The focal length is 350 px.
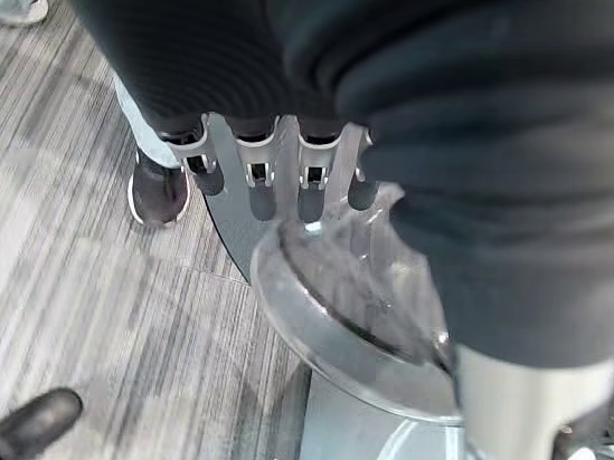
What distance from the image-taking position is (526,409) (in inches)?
2.73

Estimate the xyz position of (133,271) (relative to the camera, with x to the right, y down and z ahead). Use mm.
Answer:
(-269, 65, 525)

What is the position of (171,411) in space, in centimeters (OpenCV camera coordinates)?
(-20.3, 27.2, 49.3)

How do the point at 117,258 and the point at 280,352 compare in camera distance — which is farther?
the point at 280,352

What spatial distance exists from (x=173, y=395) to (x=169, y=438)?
58mm

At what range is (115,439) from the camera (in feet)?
1.472

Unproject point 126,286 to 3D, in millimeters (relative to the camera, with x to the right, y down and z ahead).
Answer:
(-275, 86, 514)

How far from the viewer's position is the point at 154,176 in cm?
54.7

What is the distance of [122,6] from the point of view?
64 mm

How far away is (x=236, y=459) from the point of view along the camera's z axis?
0.522 metres

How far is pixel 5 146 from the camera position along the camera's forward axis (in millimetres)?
493

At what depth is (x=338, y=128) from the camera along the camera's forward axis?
11.9 cm

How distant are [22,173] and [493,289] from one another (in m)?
0.624

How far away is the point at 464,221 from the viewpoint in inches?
2.45

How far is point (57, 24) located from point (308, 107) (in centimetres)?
72.9

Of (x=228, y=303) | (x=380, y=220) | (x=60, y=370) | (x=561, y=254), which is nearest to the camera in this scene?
(x=561, y=254)

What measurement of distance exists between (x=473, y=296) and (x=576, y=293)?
0.050 ft

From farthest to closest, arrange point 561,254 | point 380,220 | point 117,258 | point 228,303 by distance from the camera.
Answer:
point 228,303 > point 117,258 > point 380,220 > point 561,254

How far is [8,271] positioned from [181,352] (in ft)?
0.843

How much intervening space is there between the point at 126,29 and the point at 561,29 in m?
0.071

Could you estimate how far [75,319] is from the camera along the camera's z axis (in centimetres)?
46.8

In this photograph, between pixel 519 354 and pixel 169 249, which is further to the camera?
pixel 169 249

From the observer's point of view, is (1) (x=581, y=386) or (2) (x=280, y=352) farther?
(2) (x=280, y=352)
